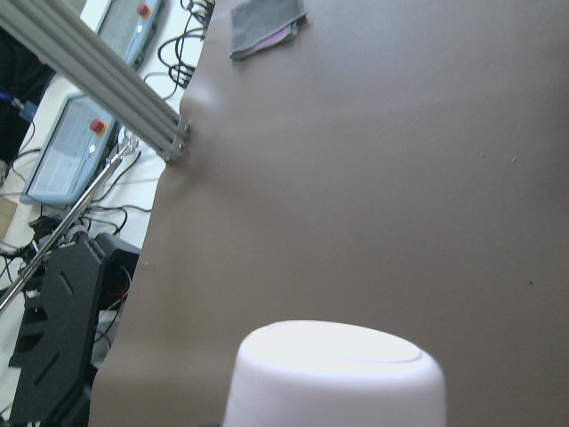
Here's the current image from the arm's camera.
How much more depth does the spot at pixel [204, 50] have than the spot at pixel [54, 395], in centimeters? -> 9.8
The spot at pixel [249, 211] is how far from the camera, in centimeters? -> 50.5
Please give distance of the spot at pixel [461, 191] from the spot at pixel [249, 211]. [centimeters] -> 23.9
